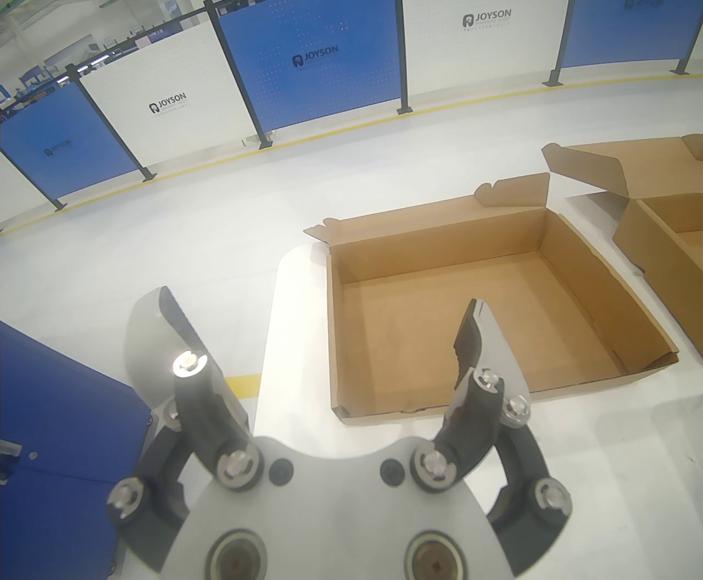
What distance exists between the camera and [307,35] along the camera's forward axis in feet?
7.071

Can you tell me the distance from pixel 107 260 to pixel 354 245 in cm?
256.1

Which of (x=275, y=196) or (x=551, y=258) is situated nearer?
(x=551, y=258)

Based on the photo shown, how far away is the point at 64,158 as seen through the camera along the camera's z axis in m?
2.778

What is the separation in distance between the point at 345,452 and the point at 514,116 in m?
3.019

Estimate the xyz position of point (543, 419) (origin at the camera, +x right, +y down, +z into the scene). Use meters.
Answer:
(0.205, 0.131, 0.254)

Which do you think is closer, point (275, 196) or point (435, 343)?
point (435, 343)

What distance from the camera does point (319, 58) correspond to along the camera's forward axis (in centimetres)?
230.3

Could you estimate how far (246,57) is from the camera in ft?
7.431

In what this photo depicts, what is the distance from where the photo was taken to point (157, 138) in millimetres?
2772

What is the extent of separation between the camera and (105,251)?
7.106 feet

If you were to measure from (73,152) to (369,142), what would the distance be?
3337 mm

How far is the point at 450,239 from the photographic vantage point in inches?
14.87

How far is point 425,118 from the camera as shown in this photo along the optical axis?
8.356 ft

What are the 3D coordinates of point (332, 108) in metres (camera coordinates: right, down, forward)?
(-0.080, -1.889, 2.688)

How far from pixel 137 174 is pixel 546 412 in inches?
167.06

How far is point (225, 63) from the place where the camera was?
2.291 m

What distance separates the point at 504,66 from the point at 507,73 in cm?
8.9

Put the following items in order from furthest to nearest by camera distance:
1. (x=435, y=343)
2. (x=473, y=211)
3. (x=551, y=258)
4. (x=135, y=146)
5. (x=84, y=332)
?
1. (x=135, y=146)
2. (x=84, y=332)
3. (x=473, y=211)
4. (x=551, y=258)
5. (x=435, y=343)

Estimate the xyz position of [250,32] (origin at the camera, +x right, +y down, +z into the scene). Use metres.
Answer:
(-0.773, -2.206, 2.108)

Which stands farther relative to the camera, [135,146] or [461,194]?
[135,146]

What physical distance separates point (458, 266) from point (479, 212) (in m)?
0.087

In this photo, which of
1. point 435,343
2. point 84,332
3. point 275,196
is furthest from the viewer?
point 275,196
